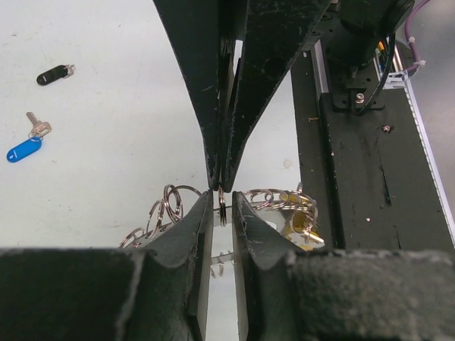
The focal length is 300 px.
On the horizontal axis of the image, the blue key at <30, 145> is positioned relative to the gripper on the left.
Best lateral move for the gripper to line up with the shiny metal key at <42, 128>: left.
